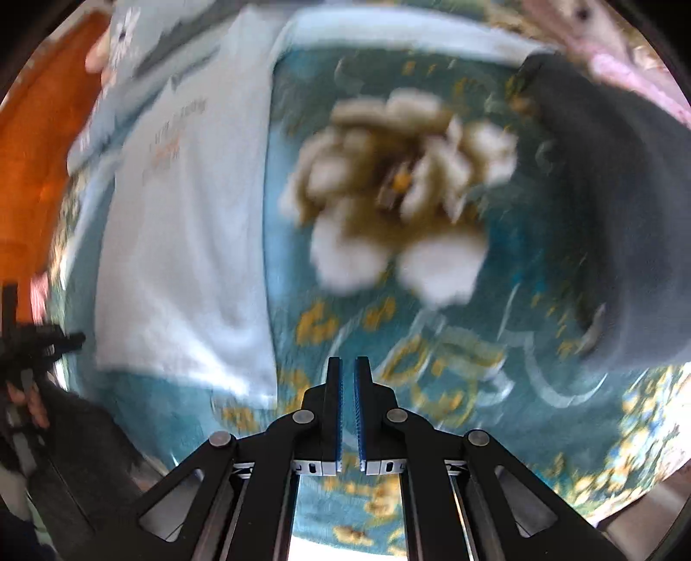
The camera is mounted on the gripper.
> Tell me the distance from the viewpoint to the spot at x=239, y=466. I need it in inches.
About 2.3 inches.
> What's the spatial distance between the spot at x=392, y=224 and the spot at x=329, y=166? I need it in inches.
About 2.1 inches.
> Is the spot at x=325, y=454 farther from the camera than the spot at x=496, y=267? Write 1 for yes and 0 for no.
0
